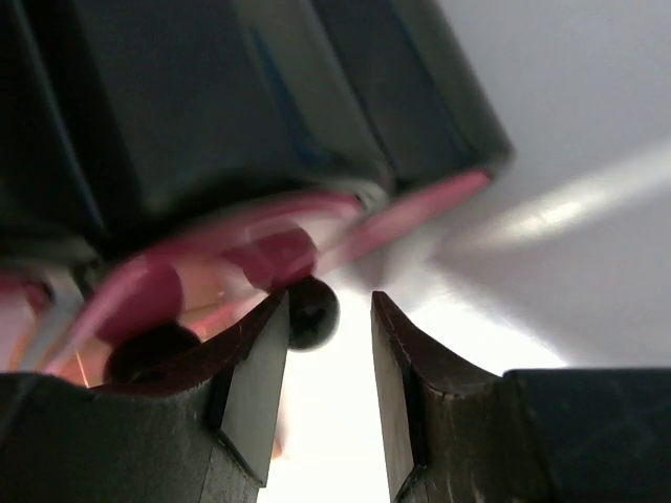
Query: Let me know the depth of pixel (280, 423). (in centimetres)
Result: 25.3 centimetres
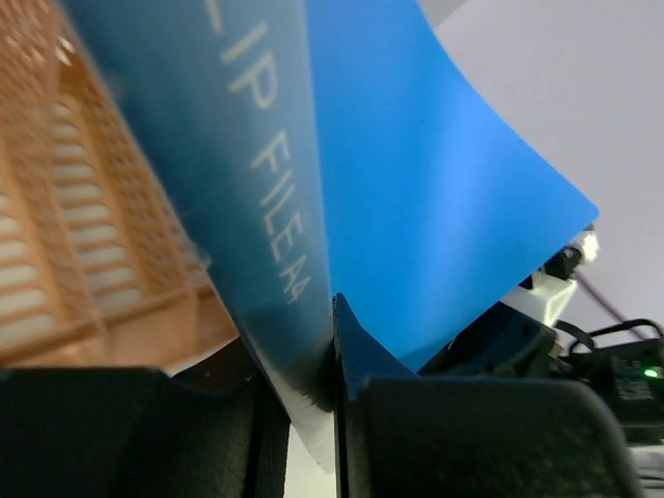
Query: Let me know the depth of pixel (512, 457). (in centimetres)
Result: 3.0 centimetres
